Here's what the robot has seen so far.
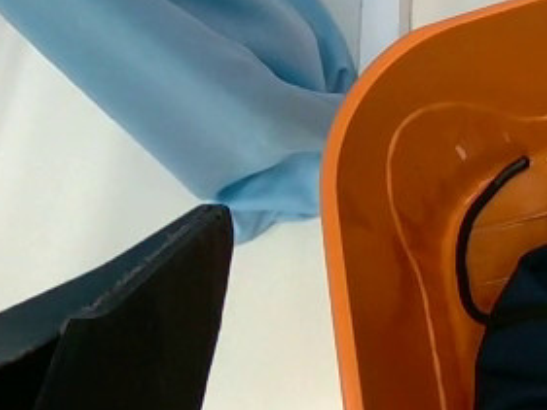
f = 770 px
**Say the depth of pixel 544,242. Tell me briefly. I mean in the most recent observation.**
16.5 inches or so.

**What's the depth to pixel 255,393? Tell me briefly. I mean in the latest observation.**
19.4 inches from the camera.

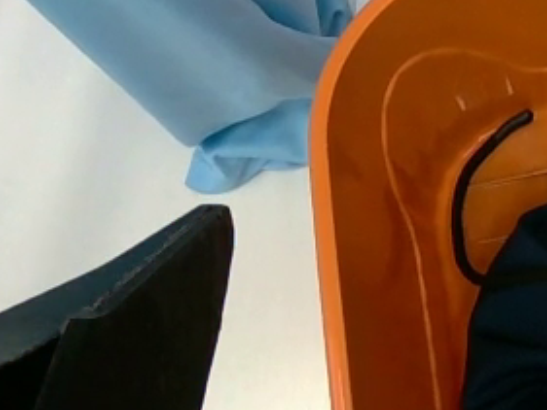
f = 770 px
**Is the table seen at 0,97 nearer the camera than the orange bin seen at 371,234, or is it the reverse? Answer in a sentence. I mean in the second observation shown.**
It's the orange bin.

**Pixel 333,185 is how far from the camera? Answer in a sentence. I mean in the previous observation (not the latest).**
It's roughly 12.7 inches from the lens.

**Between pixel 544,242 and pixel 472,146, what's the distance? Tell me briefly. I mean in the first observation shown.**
Around 2.8 inches.

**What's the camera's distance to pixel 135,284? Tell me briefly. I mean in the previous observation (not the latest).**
4.3 inches or so.

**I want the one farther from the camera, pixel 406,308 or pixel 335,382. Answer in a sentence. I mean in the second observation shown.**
Pixel 406,308 is further away.

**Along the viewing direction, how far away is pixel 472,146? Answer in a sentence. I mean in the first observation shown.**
It's about 16.0 inches away.

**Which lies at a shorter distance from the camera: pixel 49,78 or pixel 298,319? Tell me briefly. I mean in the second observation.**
Going with pixel 298,319.

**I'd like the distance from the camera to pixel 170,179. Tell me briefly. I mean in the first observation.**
Roughly 22.5 inches from the viewpoint.

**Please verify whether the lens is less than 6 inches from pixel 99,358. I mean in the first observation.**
Yes.

